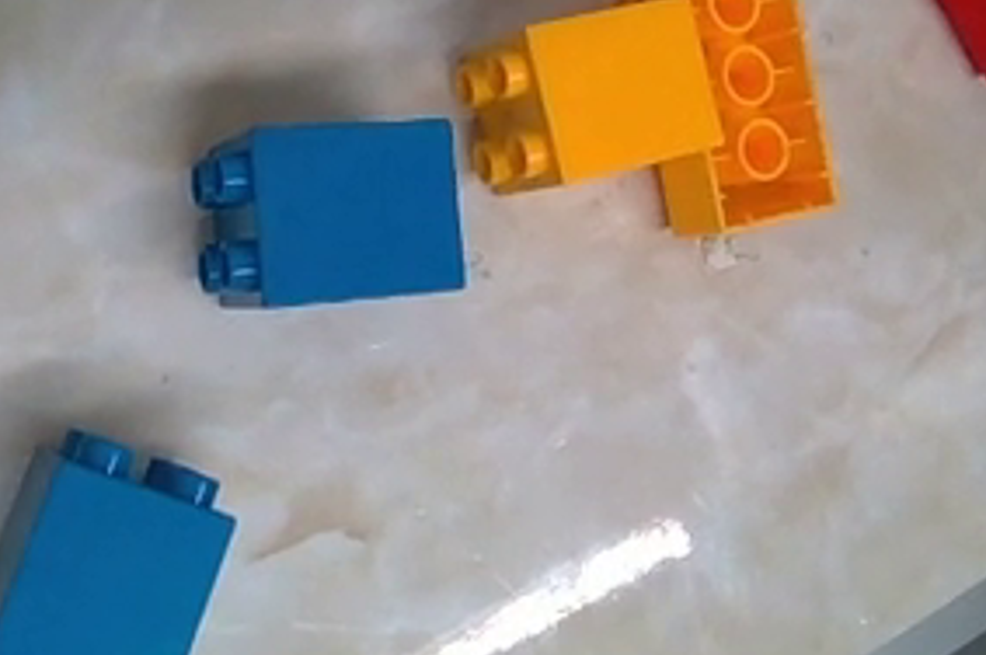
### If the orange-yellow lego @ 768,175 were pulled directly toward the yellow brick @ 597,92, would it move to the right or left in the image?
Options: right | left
left

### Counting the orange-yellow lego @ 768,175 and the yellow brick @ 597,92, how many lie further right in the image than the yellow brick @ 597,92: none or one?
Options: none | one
one

